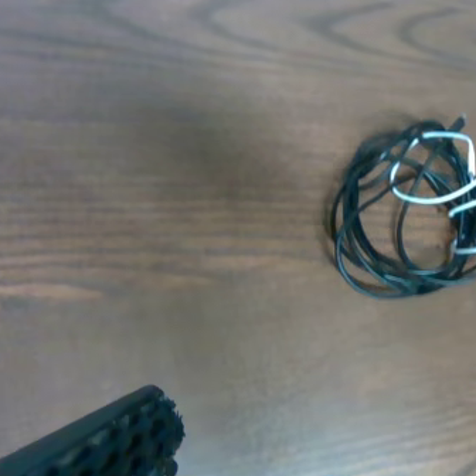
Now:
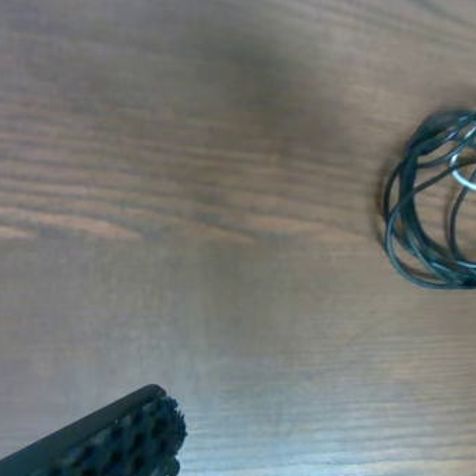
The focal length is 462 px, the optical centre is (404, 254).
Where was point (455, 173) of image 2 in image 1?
[394, 190]
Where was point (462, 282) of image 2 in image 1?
[416, 289]
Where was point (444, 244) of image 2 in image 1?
[395, 257]
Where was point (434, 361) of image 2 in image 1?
[402, 368]
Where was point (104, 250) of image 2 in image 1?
[67, 311]
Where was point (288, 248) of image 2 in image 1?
[246, 283]
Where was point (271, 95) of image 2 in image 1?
[211, 145]
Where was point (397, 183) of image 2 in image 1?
[341, 207]
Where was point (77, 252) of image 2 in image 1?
[41, 318]
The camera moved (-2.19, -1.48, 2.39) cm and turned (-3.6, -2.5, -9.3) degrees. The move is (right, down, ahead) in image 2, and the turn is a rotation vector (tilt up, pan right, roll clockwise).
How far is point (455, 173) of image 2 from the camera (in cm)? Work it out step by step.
In image 1: (394, 190)
Lens distortion: small
Without the rotation = (394, 190) rotated by (3.6, 2.5, 9.3) degrees = (427, 161)
Parallax in x = 427 - 455 = -28 px
Pixels from centre = 427 - 404 = 23 px
Depth = (focal length * move right - pixels from centre * move ahead) / parallax = (462 * (-2.19) - 23 * 2.39) / (-28) = (-1011.78 - 54.97) / (-28) = -1066.75 / (-28) = 38.1 cm
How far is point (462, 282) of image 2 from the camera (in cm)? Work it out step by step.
In image 1: (416, 289)
Lens distortion: small
Without the rotation = (416, 289) rotated by (3.6, 2.5, 9.3) degrees = (433, 263)
Parallax in x = 433 - 462 = -29 px
Pixels from centre = 433 - 404 = 29 px
Depth = (focal length * move right - pixels from centre * move ahead) / parallax = (462 * (-2.19) - 29 * 2.39) / (-29) = (-1011.78 - 69.31) / (-29) = -1081.09 / (-29) = 37.3 cm
